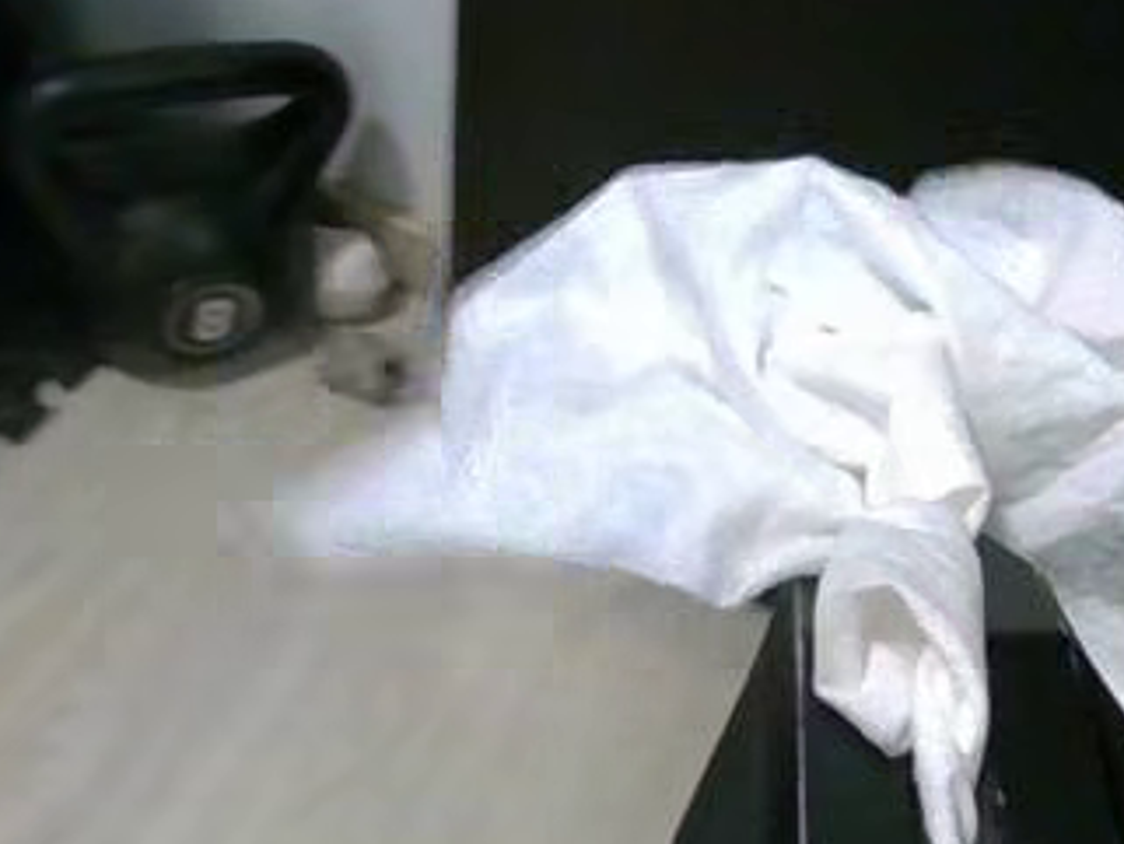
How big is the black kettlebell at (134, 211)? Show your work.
Physical size ≈ 16.7 cm
Endpoints: (33, 211), (309, 211)
Size in the image = 309 − 33 = 276 px
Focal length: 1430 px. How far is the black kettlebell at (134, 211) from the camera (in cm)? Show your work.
Depth = focal length × physical size ÷ size in the image = 1430 × 16.7 ÷ 276 = 86.5 cm
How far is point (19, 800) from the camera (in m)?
0.783
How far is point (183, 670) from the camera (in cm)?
84.3
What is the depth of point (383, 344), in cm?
100.2
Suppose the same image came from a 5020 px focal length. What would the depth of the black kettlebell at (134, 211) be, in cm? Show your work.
Depth = focal length × physical size ÷ size in the image = 5020 × 16.7 ÷ 276 = 303.7 cm
